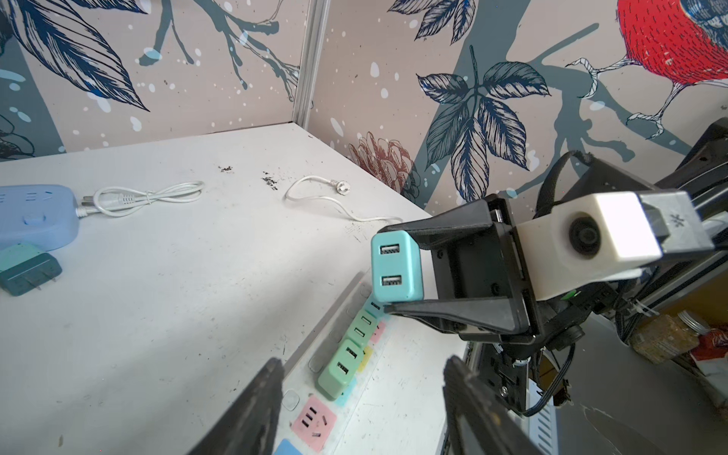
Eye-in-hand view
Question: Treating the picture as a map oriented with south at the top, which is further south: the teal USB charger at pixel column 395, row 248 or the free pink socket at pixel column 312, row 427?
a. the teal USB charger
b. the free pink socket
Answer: a

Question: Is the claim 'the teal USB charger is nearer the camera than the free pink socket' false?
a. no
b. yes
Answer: a

